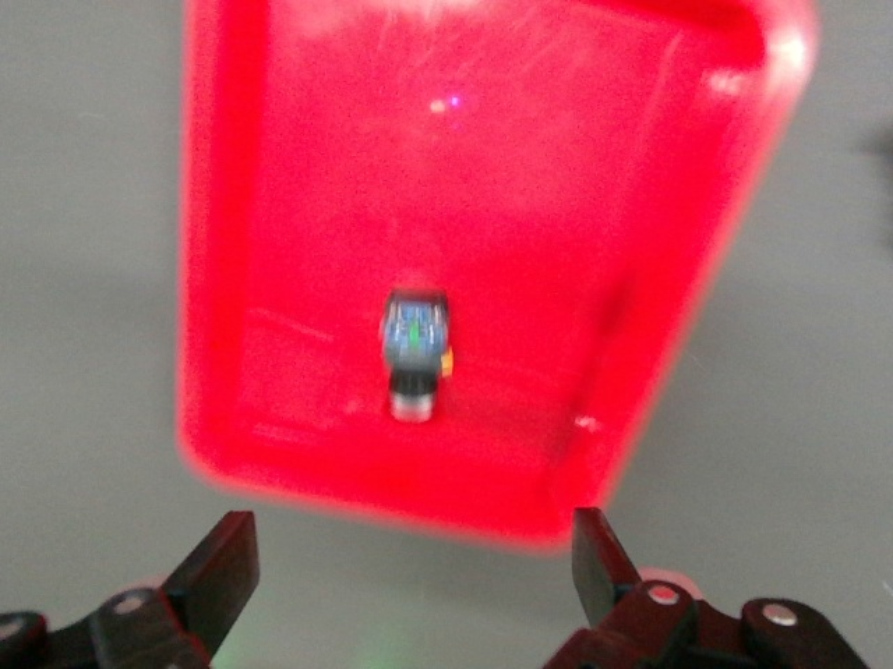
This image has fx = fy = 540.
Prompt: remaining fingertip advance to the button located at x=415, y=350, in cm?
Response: 12.5 centimetres.

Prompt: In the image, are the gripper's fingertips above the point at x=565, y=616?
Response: Yes.

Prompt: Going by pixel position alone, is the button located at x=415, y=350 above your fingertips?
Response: Yes.

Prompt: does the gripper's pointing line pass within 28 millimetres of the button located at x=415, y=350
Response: No.

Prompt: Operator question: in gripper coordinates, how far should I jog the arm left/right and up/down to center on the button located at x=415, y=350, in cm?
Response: Left by 0.9 centimetres; up by 4.6 centimetres.

